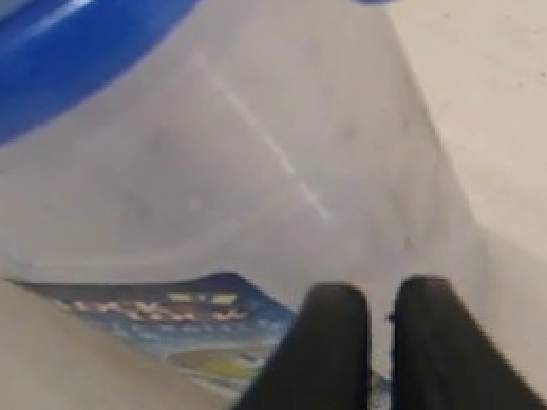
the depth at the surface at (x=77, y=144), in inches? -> 4.6 in
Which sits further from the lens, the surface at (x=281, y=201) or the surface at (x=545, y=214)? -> the surface at (x=545, y=214)
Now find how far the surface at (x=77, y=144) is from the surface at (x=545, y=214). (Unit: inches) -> 6.8 in
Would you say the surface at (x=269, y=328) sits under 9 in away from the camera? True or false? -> true
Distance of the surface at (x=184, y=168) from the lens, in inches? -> 5.0 in
